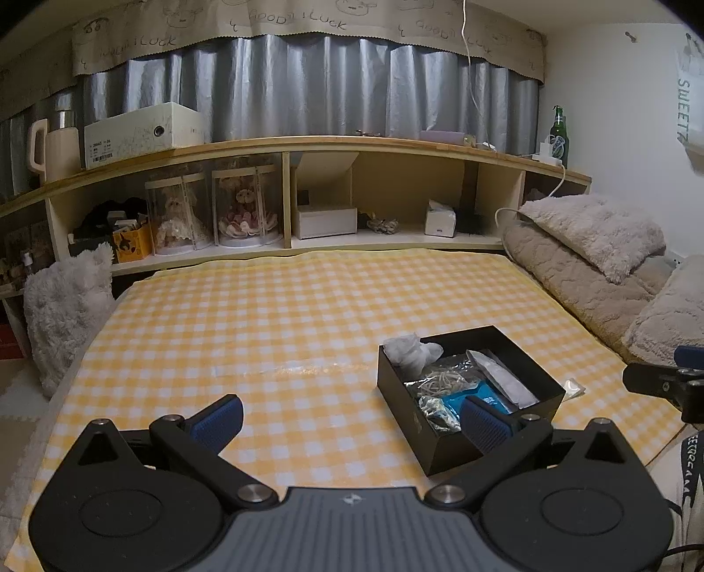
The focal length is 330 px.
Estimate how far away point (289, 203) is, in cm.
76.1
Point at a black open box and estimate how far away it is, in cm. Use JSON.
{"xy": [441, 445], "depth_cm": 30.4}
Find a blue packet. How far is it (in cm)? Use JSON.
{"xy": [453, 401], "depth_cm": 36.6}
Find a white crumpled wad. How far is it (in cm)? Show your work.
Position in the image: (412, 350)
Edge pixels: (399, 336), (427, 367)
Span in pixels = sqrt((427 - 399)^2 + (367 - 336)^2) = 42 px
Real span: about 5.3 cm
Distance = focal length * real span / span in pixels = 330 * 5.3 / 42 = 41.6 cm
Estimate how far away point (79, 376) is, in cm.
37.9
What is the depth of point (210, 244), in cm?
84.6
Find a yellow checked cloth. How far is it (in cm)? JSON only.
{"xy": [282, 320], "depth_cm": 57.7}
